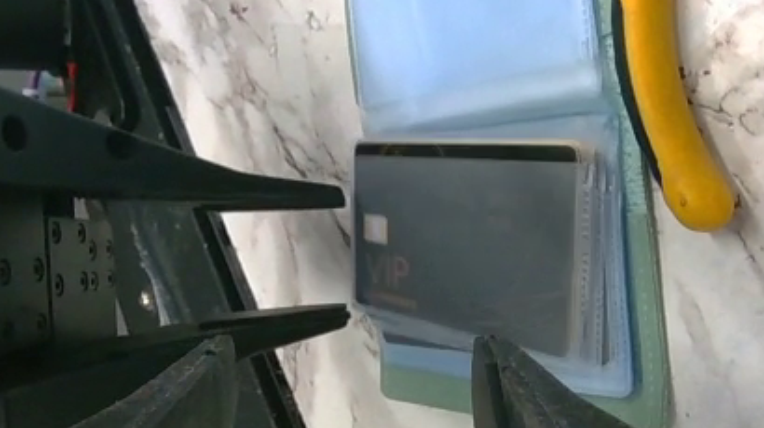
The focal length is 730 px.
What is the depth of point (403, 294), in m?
0.23
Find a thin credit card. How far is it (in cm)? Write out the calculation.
Location: (464, 224)
Endpoints: (464, 332), (476, 143)
Span in the image = sqrt((476 - 464)^2 + (332 - 143)^2) = 189 px
Real span: about 5.5 cm
Depth = focal length * real span / span in the image = 730 * 5.5 / 189 = 21.2 cm
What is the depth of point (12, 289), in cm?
18.1
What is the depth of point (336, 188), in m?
0.24
